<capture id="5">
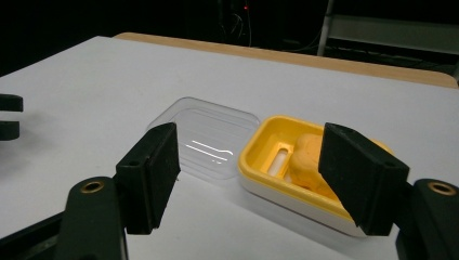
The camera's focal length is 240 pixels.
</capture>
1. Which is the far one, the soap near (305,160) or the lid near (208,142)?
The lid lies farther out.
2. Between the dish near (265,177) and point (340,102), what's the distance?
Around 19.8 cm.
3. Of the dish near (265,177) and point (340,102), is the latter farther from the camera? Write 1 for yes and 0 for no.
1
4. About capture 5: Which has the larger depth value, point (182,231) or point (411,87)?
Looks like point (411,87).
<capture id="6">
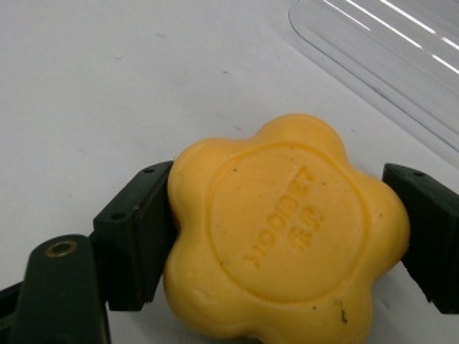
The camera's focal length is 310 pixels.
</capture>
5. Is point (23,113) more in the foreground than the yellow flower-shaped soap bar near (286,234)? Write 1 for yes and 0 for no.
0
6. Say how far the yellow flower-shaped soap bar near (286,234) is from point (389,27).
They're about 14.0 cm apart.
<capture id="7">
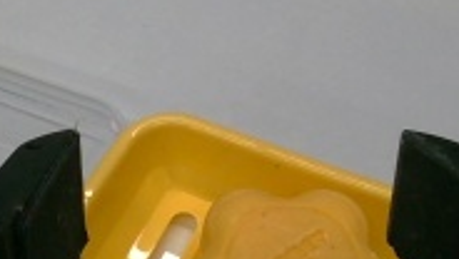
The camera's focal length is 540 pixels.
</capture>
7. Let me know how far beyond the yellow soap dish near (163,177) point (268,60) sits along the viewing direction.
Point (268,60) is farther by 6.2 cm.
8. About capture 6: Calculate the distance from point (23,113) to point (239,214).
Around 10.8 cm, point to point.
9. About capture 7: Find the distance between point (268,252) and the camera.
15.3 cm or so.
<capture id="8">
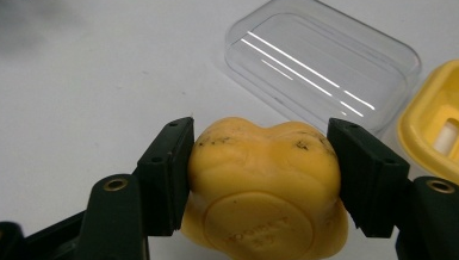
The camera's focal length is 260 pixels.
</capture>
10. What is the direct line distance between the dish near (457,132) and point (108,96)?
They're about 23.7 cm apart.
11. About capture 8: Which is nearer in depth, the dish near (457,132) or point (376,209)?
Point (376,209) is closest.
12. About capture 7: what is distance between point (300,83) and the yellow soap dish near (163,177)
8.8 cm
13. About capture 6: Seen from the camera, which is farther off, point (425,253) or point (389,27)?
Point (389,27).
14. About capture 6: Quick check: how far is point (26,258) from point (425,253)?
Best guess: 11.7 cm.
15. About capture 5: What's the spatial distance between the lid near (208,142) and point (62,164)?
About 17.9 cm, straight-line.
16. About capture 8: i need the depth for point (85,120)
It's about 17.4 cm away.
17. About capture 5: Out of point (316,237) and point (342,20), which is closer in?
Point (316,237) is closer.
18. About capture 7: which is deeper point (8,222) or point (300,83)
That would be point (300,83).
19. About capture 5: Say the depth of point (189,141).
About 29.6 cm from the camera.
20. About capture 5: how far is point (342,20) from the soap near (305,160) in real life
roughly 148.2 cm
